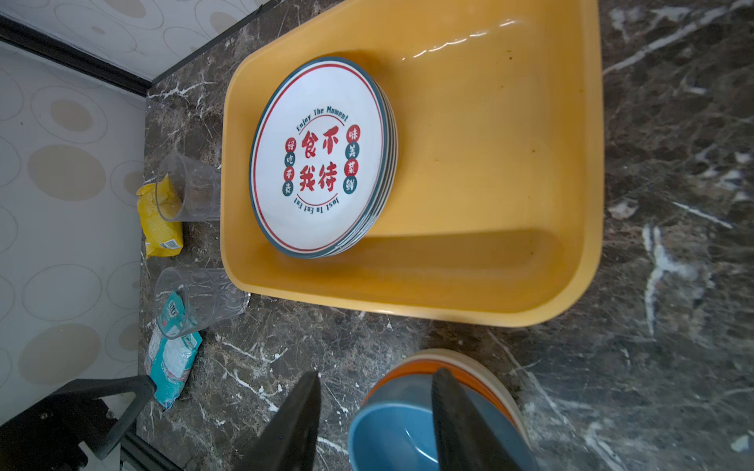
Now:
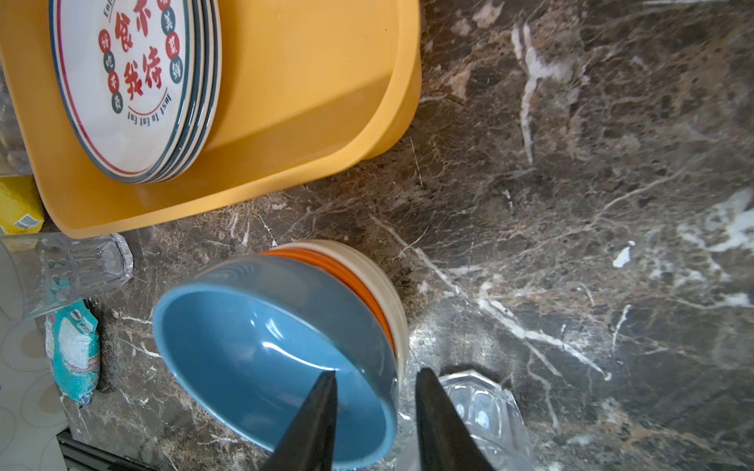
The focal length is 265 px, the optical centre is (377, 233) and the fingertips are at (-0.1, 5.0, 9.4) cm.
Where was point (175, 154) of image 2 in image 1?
[339, 248]
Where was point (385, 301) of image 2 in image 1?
[519, 421]
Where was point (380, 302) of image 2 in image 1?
[517, 423]
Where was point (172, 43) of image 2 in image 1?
[352, 166]
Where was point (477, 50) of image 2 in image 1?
[609, 233]
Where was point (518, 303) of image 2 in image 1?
[627, 451]
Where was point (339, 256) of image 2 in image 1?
[475, 371]
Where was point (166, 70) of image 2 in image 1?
[340, 181]
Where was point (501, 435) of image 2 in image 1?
out of view
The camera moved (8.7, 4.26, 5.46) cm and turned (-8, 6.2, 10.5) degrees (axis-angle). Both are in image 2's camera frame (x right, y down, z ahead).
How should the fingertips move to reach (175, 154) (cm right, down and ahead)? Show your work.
Match in image 1: (339, 248)
Lens distortion: small
With the camera's turn undone = (339, 248) rotated by (8, -6.2, -10.5) degrees = (309, 221)
Disparity in x = 309 − 175 = 134 px
Pixels from centre = 309 − 377 = -68 px
Depth = (focal length × move right − pixels from centre × move ahead) / disparity = (265 × 8.7 − (-68) × 5.46) / 134 = (2305.5 − (-371.28)) / 134 = 2676.78 / 134 = 20.0 cm
Right of the camera ≈ -15.3 cm
Down from the camera ≈ -5.6 cm
From the fingertips = (right, down, depth) − fingertips = (-15.3, -5.6, 20.0) − (-0.1, 5.0, 9.4) = (-15.2, -10.6, 10.6) cm
If I closed now, would that point be between the fingertips? no
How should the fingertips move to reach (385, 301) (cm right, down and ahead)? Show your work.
Match in image 1: (519, 421)
Lens distortion: small
With the camera's turn undone = (519, 421) rotated by (8, -6.2, -10.5) degrees = (500, 340)
Disparity in x = 500 − 385 = 115 px
Pixels from centre = 500 − 377 = 123 px
Depth = (focal length × move right − pixels from centre × move ahead) / disparity = (265 × 8.7 − 123 × 5.46) / 115 = (2305.5 − 671.58) / 115 = 1633.92 / 115 = 14.2 cm
Right of the camera ≈ 0.5 cm
Down from the camera ≈ 3.5 cm
From the fingertips = (right, down, depth) − fingertips = (0.5, 3.5, 14.2) − (-0.1, 5.0, 9.4) = (0.6, -1.5, 4.8) cm
If I closed now, would that point be between the fingertips? no
